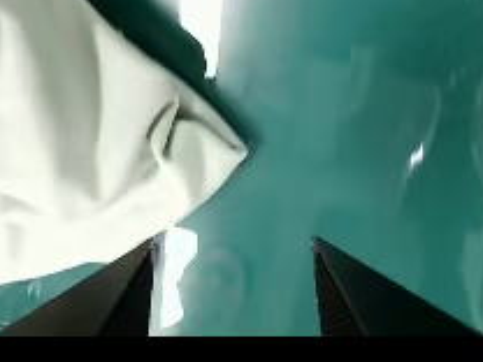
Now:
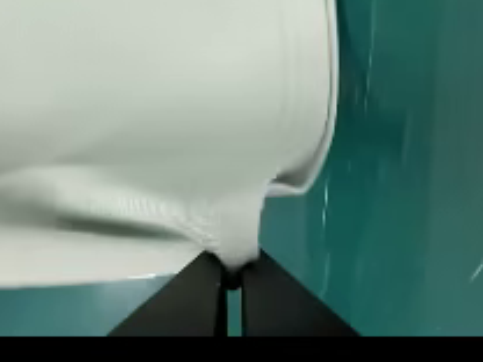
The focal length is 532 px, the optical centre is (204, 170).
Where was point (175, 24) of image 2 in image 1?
out of view
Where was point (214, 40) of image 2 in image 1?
out of view
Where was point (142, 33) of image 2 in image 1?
out of view
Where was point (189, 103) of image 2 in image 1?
out of view
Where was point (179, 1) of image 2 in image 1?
out of view
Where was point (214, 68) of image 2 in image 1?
out of view
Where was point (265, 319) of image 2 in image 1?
on the gripper
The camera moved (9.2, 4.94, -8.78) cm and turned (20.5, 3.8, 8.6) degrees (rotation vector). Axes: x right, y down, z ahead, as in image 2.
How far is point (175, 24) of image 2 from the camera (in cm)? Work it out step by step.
Same point in image 1: out of view, so can't triangulate
Estimated depth ≈ 24.4 cm
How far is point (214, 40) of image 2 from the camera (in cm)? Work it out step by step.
Same point in image 1: out of view, so can't triangulate
Estimated depth ≈ 24.3 cm
